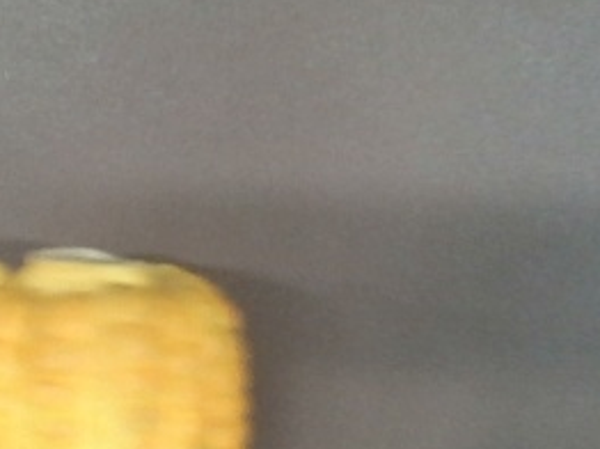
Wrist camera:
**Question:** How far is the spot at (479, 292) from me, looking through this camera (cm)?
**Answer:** About 16.3 cm from the camera.

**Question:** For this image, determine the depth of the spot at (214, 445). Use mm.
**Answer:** About 125 mm from the camera.

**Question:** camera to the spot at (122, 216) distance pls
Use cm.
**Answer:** Close to 15.3 cm.

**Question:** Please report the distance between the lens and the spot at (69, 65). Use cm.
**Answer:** That's 14.8 cm.

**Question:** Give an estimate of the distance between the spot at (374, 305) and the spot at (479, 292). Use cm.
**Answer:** Looks like 1.9 cm.

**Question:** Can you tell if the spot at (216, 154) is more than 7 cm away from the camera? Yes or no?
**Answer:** Yes.

